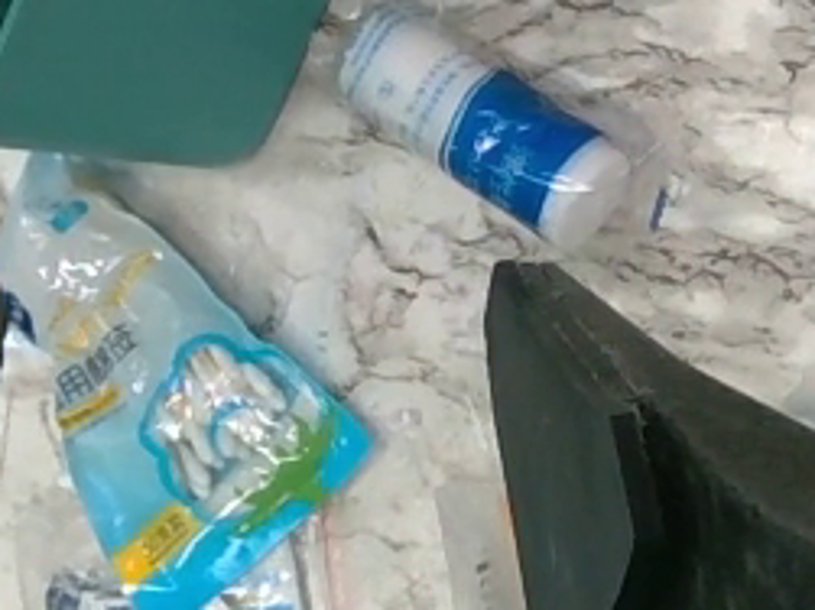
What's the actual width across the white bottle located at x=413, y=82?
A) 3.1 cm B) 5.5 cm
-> A
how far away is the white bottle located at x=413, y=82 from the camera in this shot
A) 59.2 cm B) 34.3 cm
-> B
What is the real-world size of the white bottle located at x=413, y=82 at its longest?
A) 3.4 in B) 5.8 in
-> A
